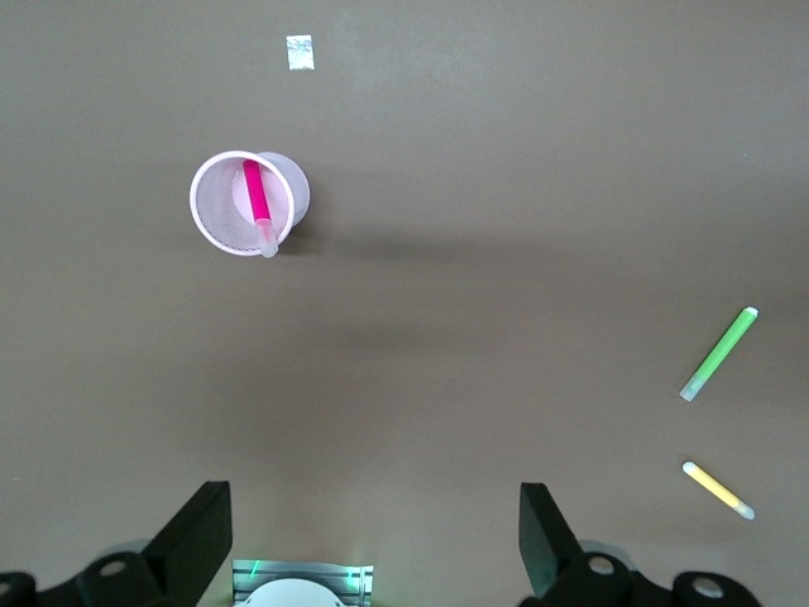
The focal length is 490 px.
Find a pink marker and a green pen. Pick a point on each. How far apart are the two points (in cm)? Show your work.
Pink marker: at (268, 243), depth ~ 42.0 cm
Green pen: at (748, 315), depth ~ 55.9 cm
Offset in the image plane ~ 51.6 cm
Depth offset = 55.9 - 42.0 = 13.9 cm
Distance = sqrt(offset in the image plane**2 + depth offset**2) = sqrt(51.6**2 + 13.9**2) = 53.4 cm
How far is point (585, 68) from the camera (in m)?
0.479
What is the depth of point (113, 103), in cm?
48.2
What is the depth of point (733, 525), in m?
0.676
